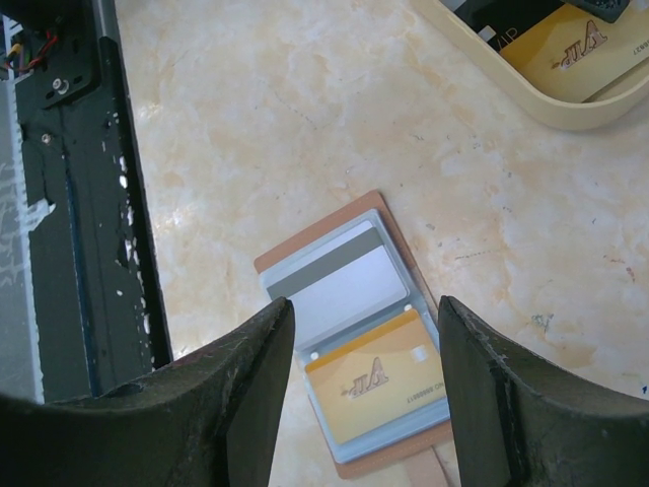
If someone said the camera shows the yellow card at (575, 51) on the gripper's left, would you disagree or agree?

disagree

Which way, leftward or rightward in the camera's view, must the yellow card at (575, 51) be slid to knock into the yellow-orange VIP card at (375, 379)?

leftward

